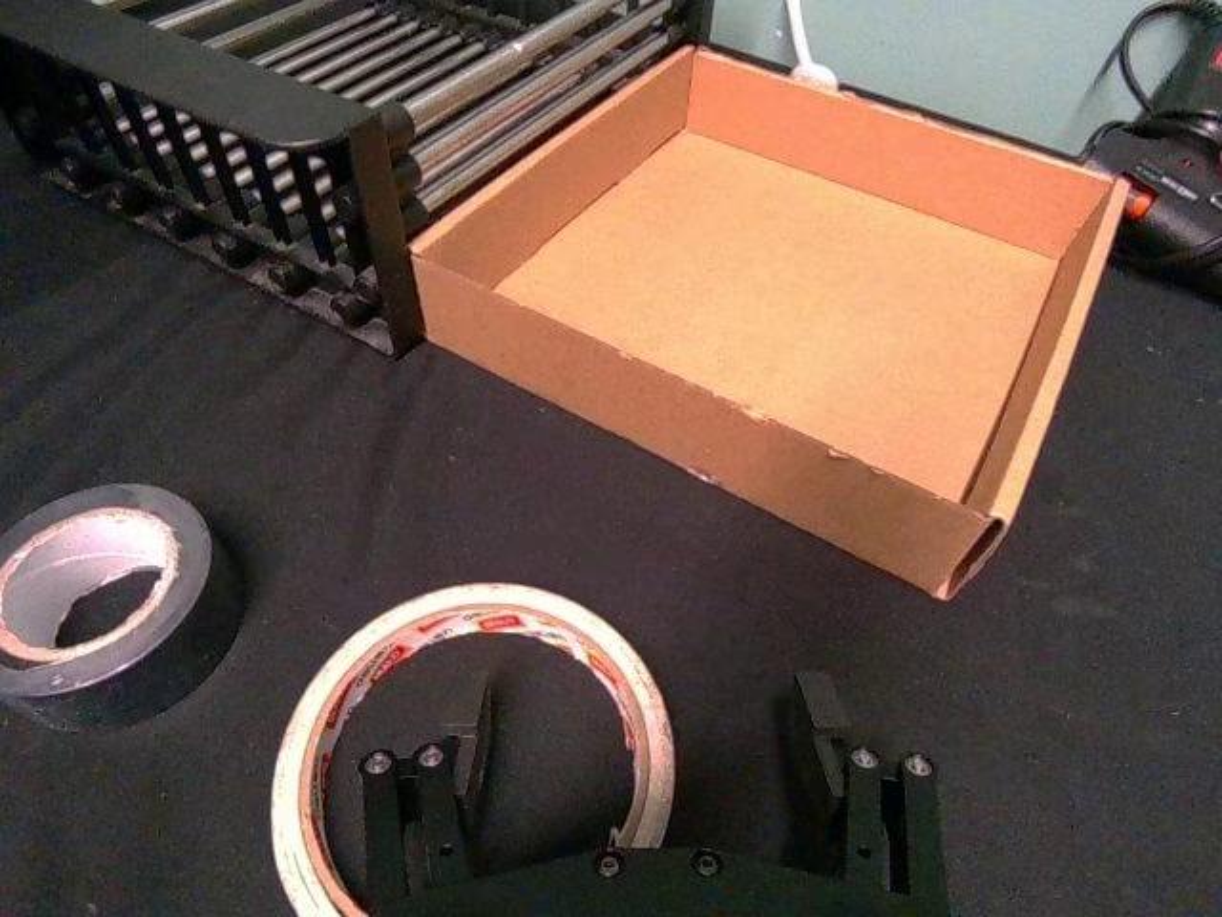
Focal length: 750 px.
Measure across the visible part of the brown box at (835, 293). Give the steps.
Actual size ≈ 20.1 cm
Endpoints: (542, 147), (1053, 402)
Size in pixels = √((1053 - 542)² + (402 - 147)²) = 571 px
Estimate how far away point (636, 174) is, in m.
0.353
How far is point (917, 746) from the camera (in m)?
0.190
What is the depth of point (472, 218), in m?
0.265
